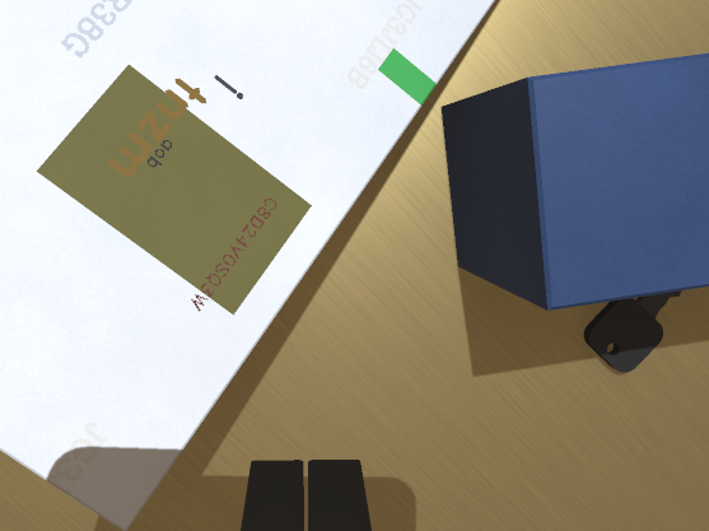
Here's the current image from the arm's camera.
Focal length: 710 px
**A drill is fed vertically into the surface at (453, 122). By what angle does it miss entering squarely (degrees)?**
90

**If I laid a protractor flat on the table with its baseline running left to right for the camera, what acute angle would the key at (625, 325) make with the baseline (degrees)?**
47

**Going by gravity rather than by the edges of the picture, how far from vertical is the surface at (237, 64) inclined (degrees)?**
70

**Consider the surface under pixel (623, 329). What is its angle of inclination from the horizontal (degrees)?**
0

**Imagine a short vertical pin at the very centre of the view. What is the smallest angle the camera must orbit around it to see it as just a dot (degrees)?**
11

